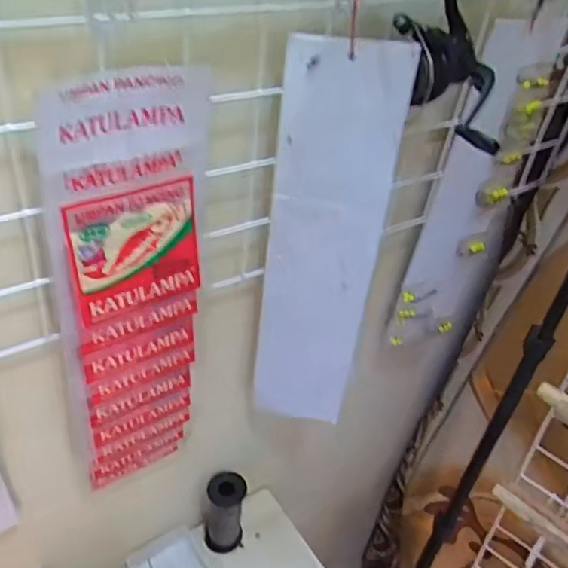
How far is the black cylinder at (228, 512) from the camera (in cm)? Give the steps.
Endpoints: (228, 470), (219, 553)
Actual span ≈ 10.7 cm
Apparent span = √((228 − 219)² + (553 − 470)²) = 83 px
Focal length ≈ 600 px
Depth = focal length × actual span ÷ apparent span = 600 × 10.7 ÷ 83 = 77.3 cm
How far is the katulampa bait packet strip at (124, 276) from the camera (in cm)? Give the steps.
Endpoints: (124, 68), (124, 476)
Actual span ≈ 33.5 cm
Apparent span = 476 − 68 = 408 px
Depth = focal length × actual span ÷ apparent span = 600 × 33.5 ÷ 408 = 49.3 cm
